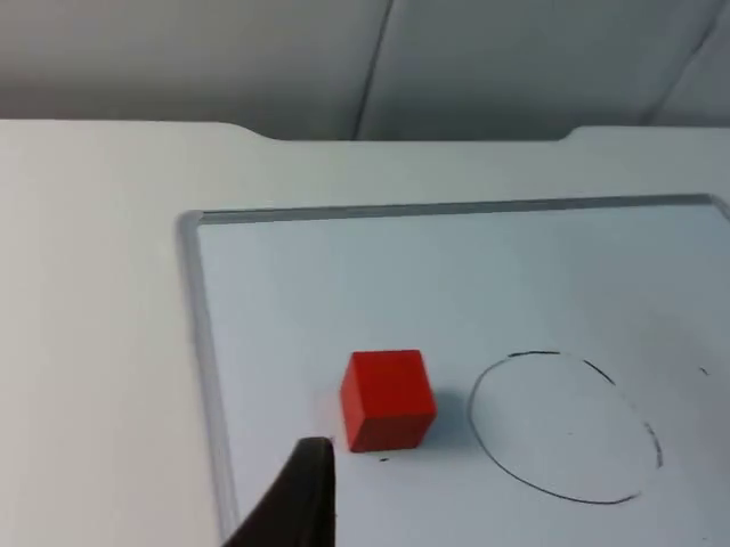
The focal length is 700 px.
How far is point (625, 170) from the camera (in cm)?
79.4
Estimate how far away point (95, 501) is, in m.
0.418
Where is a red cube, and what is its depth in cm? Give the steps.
Position in the image: (388, 399)
Endpoints: (384, 351), (391, 449)
Apparent span = √((391 - 384)² + (449 - 351)²) = 98 px
Physical span ≈ 6.6 cm
Distance = focal length × physical span / apparent span = 700 × 6.6 / 98 = 47.1 cm
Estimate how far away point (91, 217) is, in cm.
57.7
